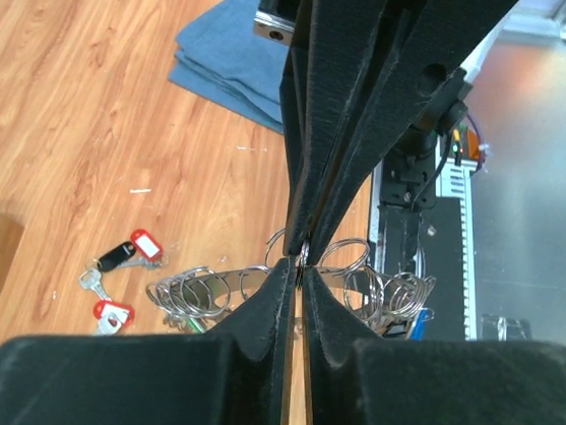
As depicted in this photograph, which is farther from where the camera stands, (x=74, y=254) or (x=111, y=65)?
(x=111, y=65)

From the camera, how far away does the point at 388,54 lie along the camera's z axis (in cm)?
11.0

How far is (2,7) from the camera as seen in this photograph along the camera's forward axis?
661 millimetres

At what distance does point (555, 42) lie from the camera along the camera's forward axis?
0.631 m

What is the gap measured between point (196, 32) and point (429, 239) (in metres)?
0.451

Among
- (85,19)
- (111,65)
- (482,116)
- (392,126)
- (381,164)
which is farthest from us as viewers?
(85,19)

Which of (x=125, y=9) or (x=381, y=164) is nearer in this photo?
(x=381, y=164)

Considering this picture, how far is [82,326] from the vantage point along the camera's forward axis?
445mm

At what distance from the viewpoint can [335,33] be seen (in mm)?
108

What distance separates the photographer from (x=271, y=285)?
0.113m

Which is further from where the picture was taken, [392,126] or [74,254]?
[74,254]

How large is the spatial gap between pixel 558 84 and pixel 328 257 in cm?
46.2

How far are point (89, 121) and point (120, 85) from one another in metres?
0.072

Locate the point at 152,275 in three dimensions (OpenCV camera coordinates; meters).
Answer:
(-0.152, 0.073, 0.470)

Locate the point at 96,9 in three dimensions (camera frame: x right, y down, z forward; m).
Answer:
(-0.304, -0.330, 0.659)

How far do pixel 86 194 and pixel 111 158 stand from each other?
5.9 centimetres

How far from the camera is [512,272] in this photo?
46.6 centimetres

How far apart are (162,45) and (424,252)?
49.8 centimetres

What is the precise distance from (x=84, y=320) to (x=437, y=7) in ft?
1.538

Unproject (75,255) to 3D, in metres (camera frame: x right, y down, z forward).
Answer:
(-0.247, 0.052, 0.481)

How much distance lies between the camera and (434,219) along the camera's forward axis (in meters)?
0.496

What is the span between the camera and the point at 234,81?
0.572m

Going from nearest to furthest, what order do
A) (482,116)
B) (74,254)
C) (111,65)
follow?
(74,254) < (482,116) < (111,65)
